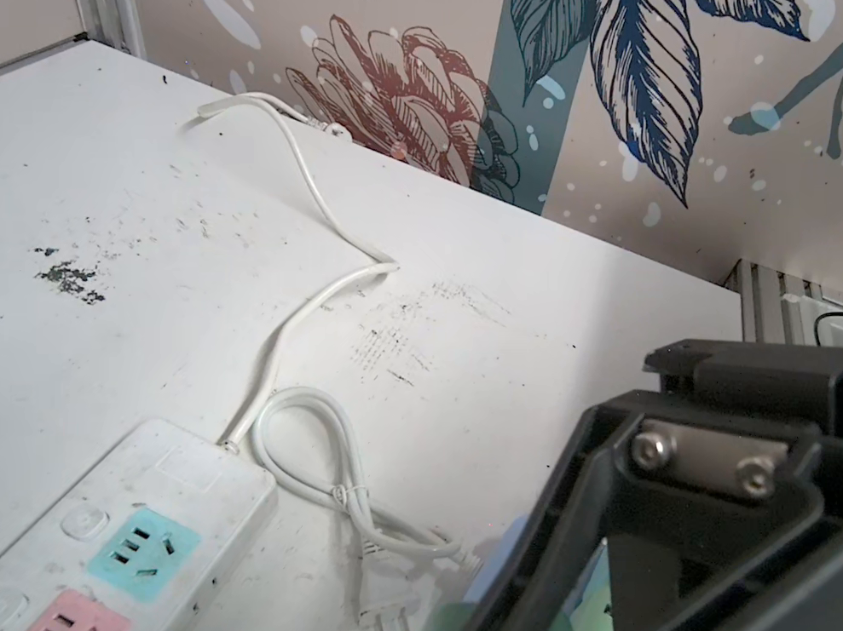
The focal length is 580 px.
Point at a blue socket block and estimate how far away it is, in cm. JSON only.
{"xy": [144, 553], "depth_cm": 26.1}
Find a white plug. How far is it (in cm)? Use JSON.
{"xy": [389, 599], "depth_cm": 29.1}
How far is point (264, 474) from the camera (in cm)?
29.9
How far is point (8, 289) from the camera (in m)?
0.372
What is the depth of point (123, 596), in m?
0.248
